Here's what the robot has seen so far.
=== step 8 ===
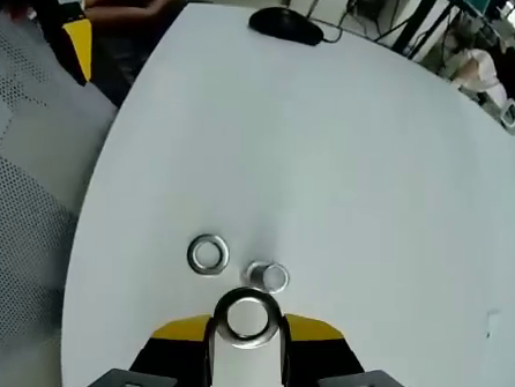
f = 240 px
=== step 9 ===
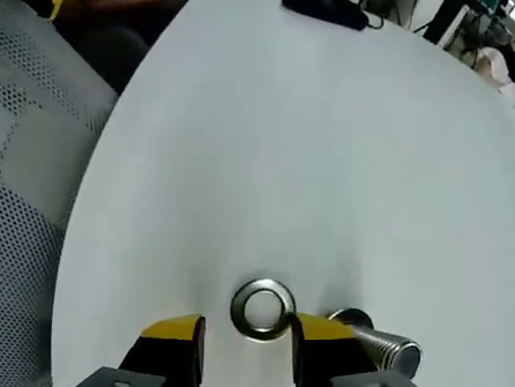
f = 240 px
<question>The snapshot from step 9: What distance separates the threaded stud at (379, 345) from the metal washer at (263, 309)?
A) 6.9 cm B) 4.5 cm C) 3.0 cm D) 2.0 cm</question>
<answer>A</answer>
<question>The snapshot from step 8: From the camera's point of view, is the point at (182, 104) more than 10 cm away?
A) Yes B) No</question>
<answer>A</answer>
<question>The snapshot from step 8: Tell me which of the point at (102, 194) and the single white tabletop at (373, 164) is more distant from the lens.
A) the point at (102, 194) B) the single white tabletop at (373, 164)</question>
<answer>B</answer>
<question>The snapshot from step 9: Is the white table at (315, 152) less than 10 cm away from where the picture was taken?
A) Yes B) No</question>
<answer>B</answer>
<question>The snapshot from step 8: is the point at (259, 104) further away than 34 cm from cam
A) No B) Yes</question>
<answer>A</answer>
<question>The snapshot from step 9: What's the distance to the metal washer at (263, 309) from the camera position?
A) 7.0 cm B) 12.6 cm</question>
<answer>B</answer>
